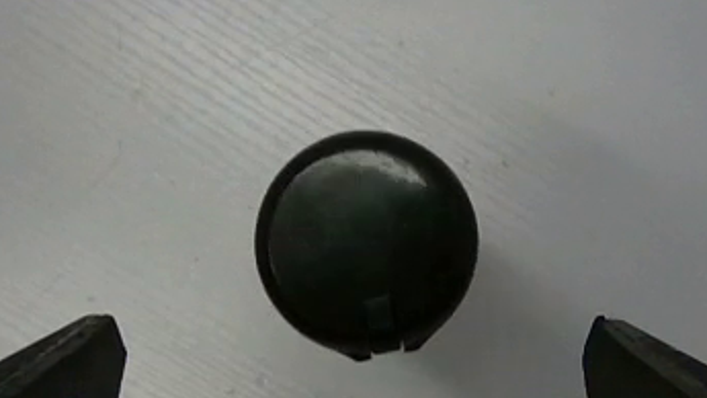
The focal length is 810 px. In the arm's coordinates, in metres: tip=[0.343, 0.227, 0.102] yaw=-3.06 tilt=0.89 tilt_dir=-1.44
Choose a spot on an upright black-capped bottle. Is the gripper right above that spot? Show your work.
Upright black-capped bottle: at (369, 243)
Going straight down, the gripper lands at: (347, 333)
Gap right in the picture ≈ 0.004 m
Gap up in the picture ≈ 0.017 m
Picture right, in the arm's axes = (cos(yaw), sin(yaw)) = (cos(-3.06), sin(-3.06)) = (-0.997, -0.082)
Picture up, in the arm's axes = (-sin(yaw), cos(yaw)) = (0.082, -0.997)
Move = gap right × picture right + gap up × picture up = 0.004 × (-0.997, -0.082) + 0.017 × (0.082, -0.997) = (-0.003, -0.017) m
New position = tip + move = (0.343, 0.227) + (-0.003, -0.017) = (0.340, 0.210) m
Distance to move = √((-0.003)² + (-0.017)²) = 0.017 m
Lined up (within 0.02 m)? 0.017 < 0.02, so yes
